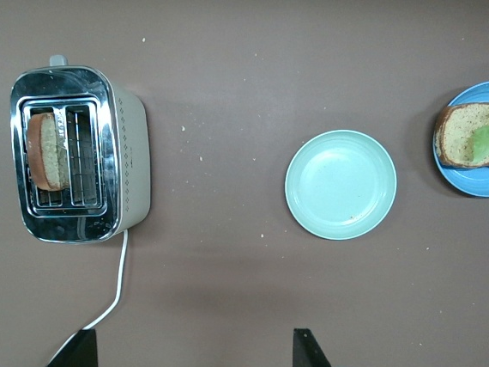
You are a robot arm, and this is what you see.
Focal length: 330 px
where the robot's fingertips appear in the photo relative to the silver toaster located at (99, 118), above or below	Below
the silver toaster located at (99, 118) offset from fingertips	Left: 15.2 cm, then up: 16.1 cm, then forward: 30.3 cm
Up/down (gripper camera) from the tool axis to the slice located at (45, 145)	Up
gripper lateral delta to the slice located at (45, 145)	Left: 21.2 cm
